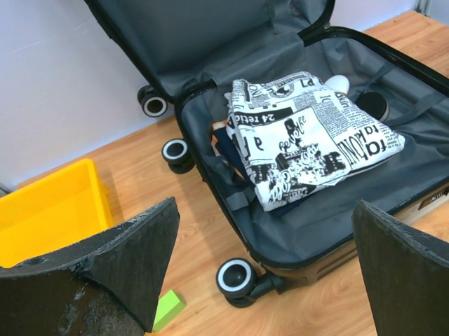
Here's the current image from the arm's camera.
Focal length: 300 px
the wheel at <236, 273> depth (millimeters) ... 413
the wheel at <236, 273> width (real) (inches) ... 2.1
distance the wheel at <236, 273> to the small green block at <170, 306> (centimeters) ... 10.6
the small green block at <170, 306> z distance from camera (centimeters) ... 42.0
